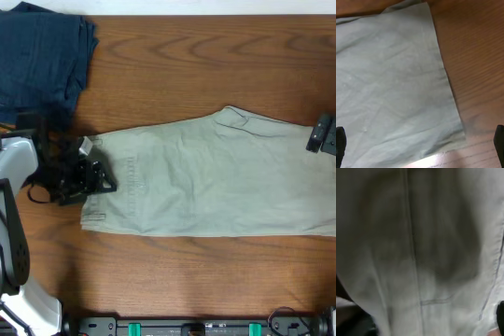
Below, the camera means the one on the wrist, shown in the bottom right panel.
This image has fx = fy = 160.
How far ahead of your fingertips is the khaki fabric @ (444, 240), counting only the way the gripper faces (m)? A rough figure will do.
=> 0.01 m
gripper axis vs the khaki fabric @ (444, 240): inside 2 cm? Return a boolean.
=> false
